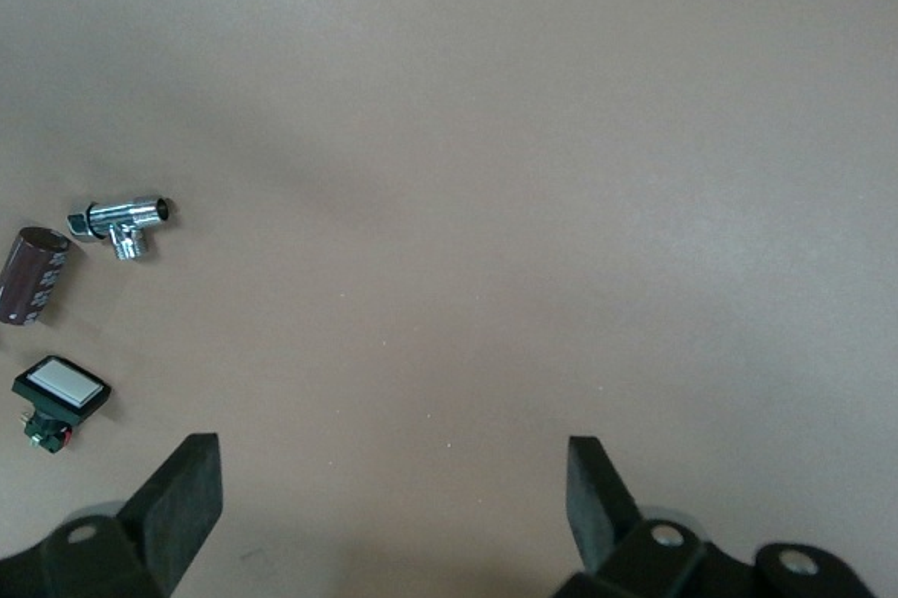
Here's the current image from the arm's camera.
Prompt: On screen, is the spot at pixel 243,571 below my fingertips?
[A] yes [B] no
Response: A

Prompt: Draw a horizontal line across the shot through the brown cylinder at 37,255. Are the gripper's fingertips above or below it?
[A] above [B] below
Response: B

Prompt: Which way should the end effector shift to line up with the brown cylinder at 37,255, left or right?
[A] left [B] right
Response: A

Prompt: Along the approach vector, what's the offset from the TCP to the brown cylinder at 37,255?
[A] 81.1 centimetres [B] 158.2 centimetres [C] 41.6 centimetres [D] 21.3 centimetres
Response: D

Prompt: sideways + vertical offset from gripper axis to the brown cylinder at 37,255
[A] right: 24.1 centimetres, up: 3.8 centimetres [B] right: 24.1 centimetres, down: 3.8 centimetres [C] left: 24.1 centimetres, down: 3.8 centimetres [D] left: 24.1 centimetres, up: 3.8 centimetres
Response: D

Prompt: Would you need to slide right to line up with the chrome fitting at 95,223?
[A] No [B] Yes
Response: A

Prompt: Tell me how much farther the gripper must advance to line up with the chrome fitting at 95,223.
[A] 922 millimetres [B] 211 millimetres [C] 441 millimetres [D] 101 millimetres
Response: B

